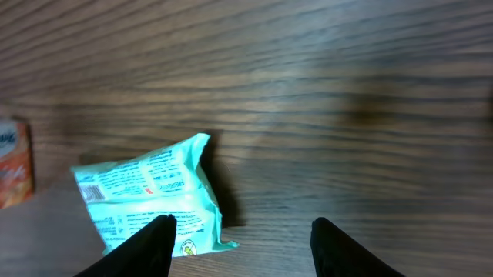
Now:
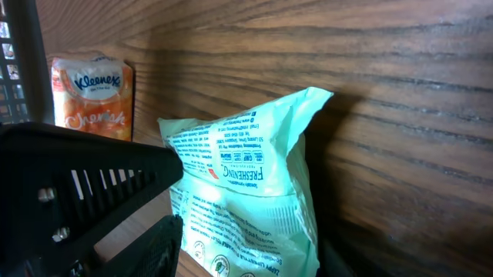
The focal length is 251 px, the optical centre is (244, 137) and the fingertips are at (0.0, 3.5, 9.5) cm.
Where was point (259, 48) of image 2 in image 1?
[154, 99]
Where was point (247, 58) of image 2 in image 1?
[147, 106]
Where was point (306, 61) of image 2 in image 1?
[185, 106]
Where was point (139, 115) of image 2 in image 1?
[42, 165]
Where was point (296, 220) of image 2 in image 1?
[206, 199]
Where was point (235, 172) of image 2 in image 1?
[166, 185]
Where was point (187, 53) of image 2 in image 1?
[92, 105]
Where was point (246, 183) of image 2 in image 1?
[174, 189]
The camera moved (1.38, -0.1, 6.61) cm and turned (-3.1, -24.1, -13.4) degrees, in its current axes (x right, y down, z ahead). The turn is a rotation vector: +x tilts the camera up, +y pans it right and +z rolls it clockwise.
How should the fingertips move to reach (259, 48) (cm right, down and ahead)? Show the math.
Match in image 1: (154, 99)
Lens distortion: small
Corrected for the turn = (154, 99) rotated by (3.1, 24.1, 13.4) degrees = (274, 80)
Shift in y = 80 − 48 = 32 px
Pixels from centre = 80 − 137 = -57 px
Depth = (focal length × move down − pixels from centre × move ahead) ÷ shift = (251 × (-0.1) − (-57) × 6.61) ÷ 32 = (-25.1 − (-376.77)) ÷ 32 = 351.67 ÷ 32 = 11.0 cm
Right of the camera = (x − centre x) × depth ÷ focal length = (259 − 244) × 11.0 ÷ 251 = 0.7 cm
Down from the camera = (y − centre y) × depth ÷ focal length = (48 − 137) × 11.0 ÷ 251 = -3.9 cm
From the fingertips = (right, down, depth) − fingertips = (0.7, -3.9, 11.0) − (0.0, 3.5, 9.5) = (0.7, -7.4, 1.5) cm
Is that point where the fingertips would close? no
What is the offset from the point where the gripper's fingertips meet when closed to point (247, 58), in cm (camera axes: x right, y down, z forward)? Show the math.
Match in image 1: (147, 106)
Lens distortion: small
Corrected for the turn = (147, 106) rotated by (3.1, 24.1, 13.4) degrees = (266, 86)
Shift in y = 86 − 58 = 28 px
Pixels from centre = 86 − 137 = -51 px
Depth = (focal length × move down − pixels from centre × move ahead) ÷ shift = (251 × (-0.1) − (-51) × 6.61) ÷ 28 = (-25.1 − (-337.11)) ÷ 28 = 312.01 ÷ 28 = 11.1 cm
Right of the camera = (x − centre x) × depth ÷ focal length = (247 − 244) × 11.1 ÷ 251 = 0.1 cm
Down from the camera = (y − centre y) × depth ÷ focal length = (58 − 137) × 11.1 ÷ 251 = -3.5 cm
From the fingertips = (right, down, depth) − fingertips = (0.1, -3.5, 11.1) − (0.0, 3.5, 9.5) = (0.1, -7.0, 1.6) cm
Is that point where the fingertips would close? no
